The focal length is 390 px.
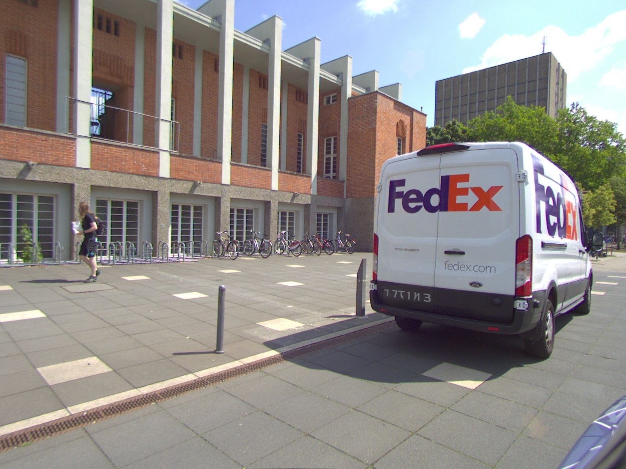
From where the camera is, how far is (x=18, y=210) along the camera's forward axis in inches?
484

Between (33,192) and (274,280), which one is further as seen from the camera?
(33,192)

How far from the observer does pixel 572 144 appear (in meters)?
55.9

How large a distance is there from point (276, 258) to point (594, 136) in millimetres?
52726

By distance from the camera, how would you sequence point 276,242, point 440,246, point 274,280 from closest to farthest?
point 440,246, point 274,280, point 276,242

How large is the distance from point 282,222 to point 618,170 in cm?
4781

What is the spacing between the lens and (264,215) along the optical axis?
19618mm

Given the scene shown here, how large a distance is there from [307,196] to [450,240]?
1679 centimetres

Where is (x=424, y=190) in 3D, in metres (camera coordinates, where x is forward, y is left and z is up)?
(5.00, -1.41, 0.55)

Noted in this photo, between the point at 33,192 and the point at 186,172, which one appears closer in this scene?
the point at 33,192

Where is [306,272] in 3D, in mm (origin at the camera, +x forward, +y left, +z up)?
(12198, 203, -1165)

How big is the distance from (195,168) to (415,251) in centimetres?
1307

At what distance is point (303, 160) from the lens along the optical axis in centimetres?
2464

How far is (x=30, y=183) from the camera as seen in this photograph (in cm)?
1222

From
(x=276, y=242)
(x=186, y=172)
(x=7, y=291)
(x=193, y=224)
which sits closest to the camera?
(x=7, y=291)

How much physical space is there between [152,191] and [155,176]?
1.89 ft

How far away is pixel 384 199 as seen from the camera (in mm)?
5418

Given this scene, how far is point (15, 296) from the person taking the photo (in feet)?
23.4

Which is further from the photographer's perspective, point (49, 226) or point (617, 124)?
point (617, 124)

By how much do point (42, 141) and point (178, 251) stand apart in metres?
5.46

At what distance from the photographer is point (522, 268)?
4308 mm

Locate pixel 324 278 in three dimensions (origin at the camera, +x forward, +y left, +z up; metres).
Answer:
(11.26, -0.34, -1.22)

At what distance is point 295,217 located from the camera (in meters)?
21.8
